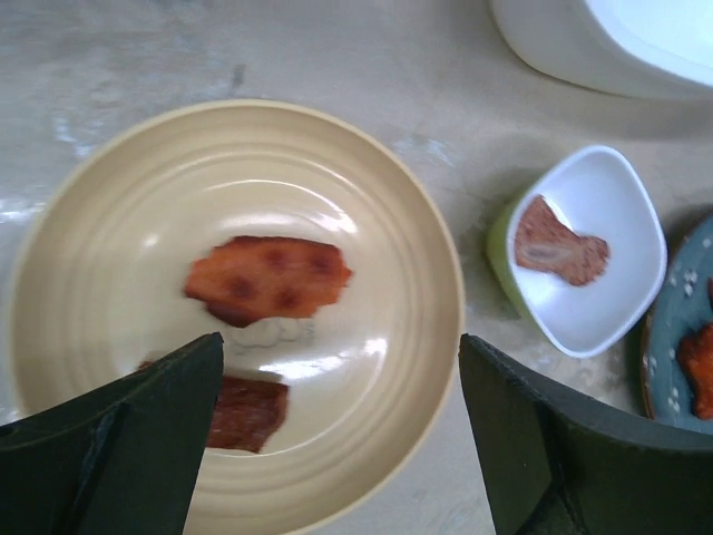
If a grasp were aimed at the exact centre of this view, on which side of the small bowl at 595,192 would the gripper close, right or left?
1) left
2) right
1
The small bowl at 595,192 never gets reached by a sideways scan starting at the image centre if the scan goes which way, left or right?
1) left
2) right
1
